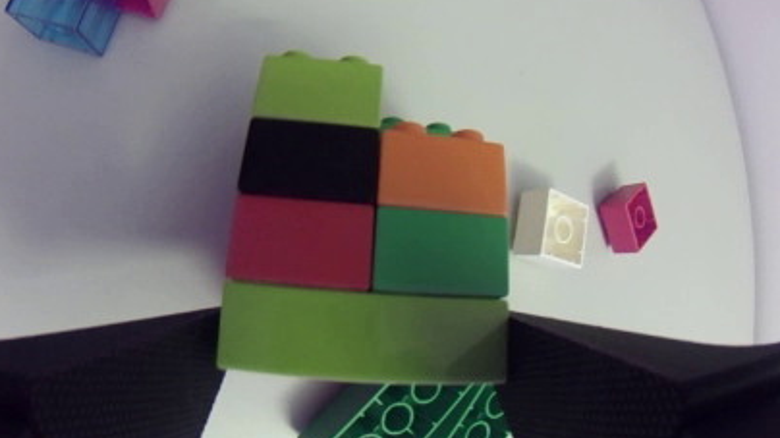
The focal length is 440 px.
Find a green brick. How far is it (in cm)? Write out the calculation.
Location: (443, 251)
Endpoints: (439, 294), (443, 214)
Span in pixels = sqrt((443 - 439)^2 + (294 - 214)^2) = 80 px
Physical span: about 1.9 cm
Distance from the camera = focal length * physical span / span in pixels = 440 * 1.9 / 80 = 10.4 cm
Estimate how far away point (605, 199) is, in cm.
24.0
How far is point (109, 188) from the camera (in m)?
0.133
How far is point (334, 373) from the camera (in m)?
0.090
